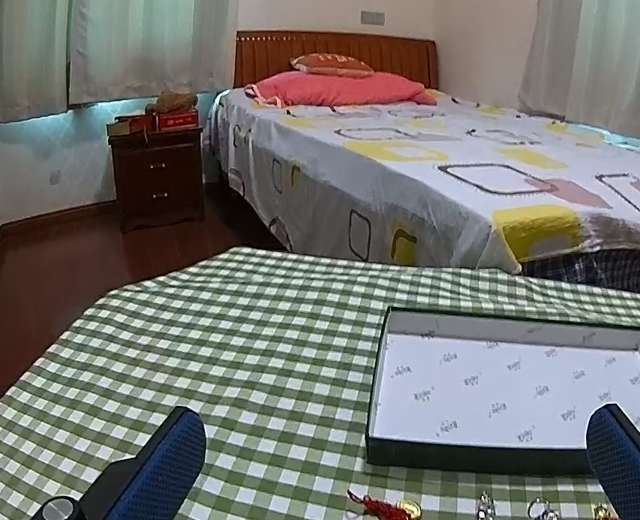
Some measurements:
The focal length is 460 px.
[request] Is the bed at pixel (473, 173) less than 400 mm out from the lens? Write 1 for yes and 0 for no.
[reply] 0
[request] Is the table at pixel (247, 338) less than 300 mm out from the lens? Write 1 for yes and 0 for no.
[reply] 0
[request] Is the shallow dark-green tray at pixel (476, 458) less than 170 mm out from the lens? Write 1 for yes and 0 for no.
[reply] 0
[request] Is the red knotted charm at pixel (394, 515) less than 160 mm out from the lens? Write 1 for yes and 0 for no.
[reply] 0
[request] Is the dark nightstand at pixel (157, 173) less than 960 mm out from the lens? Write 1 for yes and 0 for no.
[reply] 0
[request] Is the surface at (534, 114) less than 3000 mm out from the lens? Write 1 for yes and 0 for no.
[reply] 1
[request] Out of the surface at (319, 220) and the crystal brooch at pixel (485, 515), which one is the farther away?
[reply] the surface at (319, 220)
